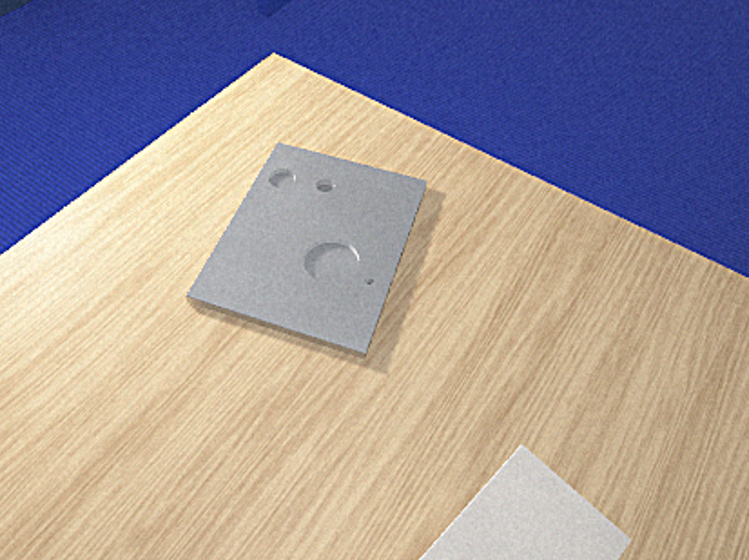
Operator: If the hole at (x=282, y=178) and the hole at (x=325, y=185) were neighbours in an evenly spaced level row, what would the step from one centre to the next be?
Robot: 4.0 centimetres
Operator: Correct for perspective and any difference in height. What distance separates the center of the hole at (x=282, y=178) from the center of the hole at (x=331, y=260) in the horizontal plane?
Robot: 10.1 centimetres
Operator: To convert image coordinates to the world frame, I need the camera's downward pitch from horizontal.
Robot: 55 deg
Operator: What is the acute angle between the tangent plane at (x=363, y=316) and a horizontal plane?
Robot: 0 deg
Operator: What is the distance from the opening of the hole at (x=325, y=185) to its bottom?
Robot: 0.7 centimetres
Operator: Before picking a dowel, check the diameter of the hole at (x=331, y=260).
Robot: 4.6 centimetres
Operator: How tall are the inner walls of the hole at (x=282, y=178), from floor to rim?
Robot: 0.6 centimetres
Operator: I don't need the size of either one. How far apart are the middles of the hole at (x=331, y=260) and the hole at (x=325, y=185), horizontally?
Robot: 8.3 centimetres
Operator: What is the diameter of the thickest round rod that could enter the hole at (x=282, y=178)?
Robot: 2.4 centimetres
